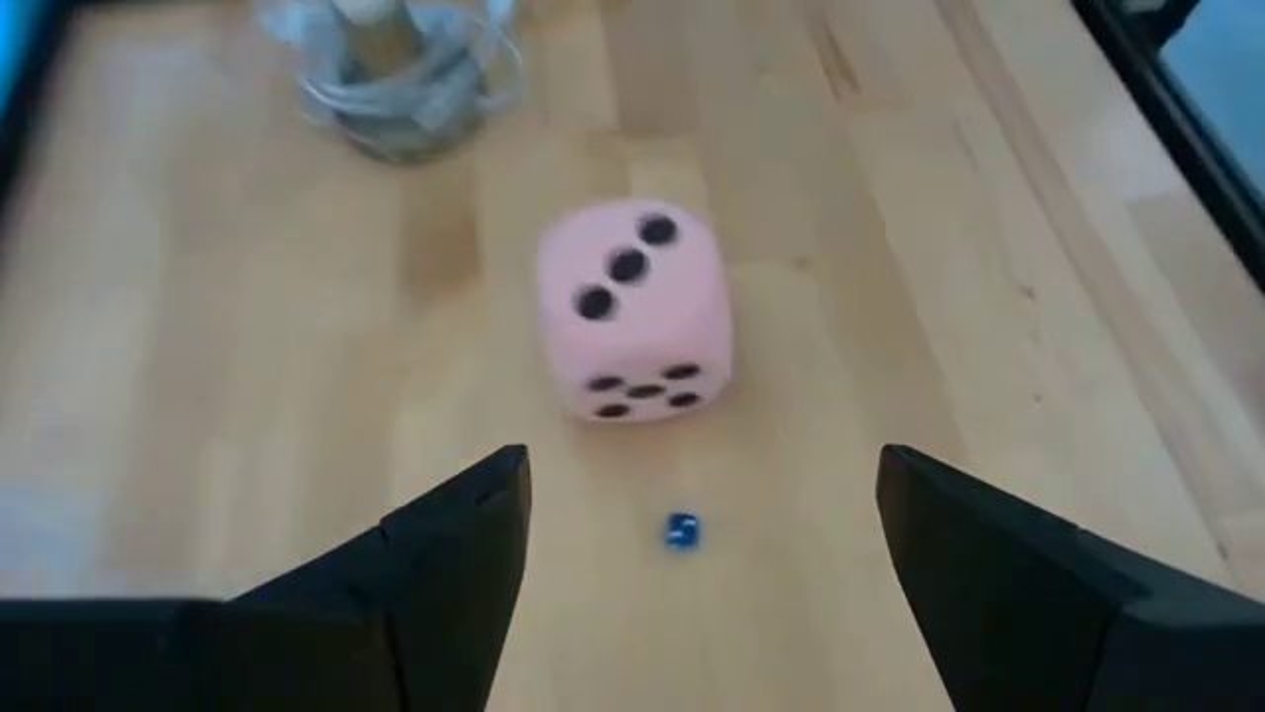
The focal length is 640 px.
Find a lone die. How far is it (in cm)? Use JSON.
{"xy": [633, 313], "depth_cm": 26.8}
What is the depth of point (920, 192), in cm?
39.0
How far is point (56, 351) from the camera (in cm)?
35.9
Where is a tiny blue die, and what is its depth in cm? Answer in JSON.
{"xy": [680, 533], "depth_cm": 30.1}
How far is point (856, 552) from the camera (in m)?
0.30
